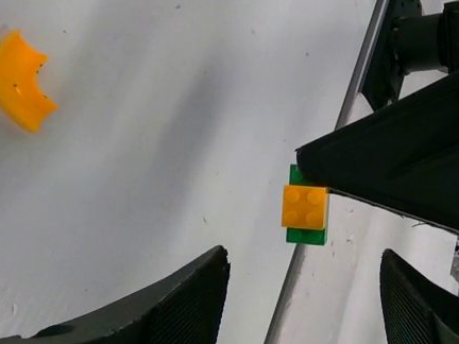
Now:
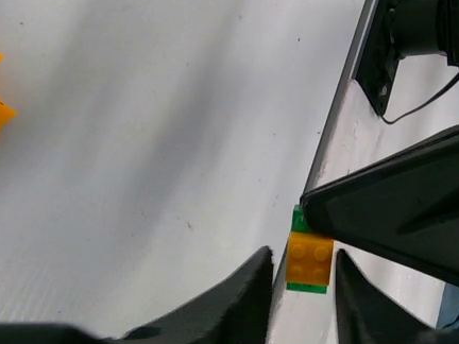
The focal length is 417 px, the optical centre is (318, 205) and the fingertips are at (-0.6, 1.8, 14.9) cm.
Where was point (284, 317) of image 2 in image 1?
[293, 316]
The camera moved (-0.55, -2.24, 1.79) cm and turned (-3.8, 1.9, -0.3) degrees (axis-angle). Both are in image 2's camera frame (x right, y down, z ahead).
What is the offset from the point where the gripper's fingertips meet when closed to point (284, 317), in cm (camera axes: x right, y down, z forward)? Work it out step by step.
Same point in image 1: (293, 316)
Lens distortion: small
Without the rotation = (293, 316) rotated by (3.8, -1.9, 0.3) degrees = (279, 287)
Disparity in y = 287 − 317 = -30 px
Pixels from centre = 287 − 205 = 82 px
Depth = (focal length × move down − pixels from centre × move ahead) / disparity = (417 × (-2.24) − 82 × 1.79) / (-30) = (-934.08 − 146.78) / (-30) = -1080.86 / (-30) = 36.0 cm
Right of the camera = (x − centre x) × depth / focal length = (284 − 318) × 36.0 / 417 = -2.9 cm
Down from the camera = (y − centre y) × depth / focal length = (317 − 205) × 36.0 / 417 = 9.7 cm
From the fingertips = (right, down, depth) − fingertips = (-2.9, 9.7, 36.0) − (-0.6, 1.8, 14.9) = (-2.3, 7.9, 21.1) cm
If I closed now, would that point be between the fingertips? no
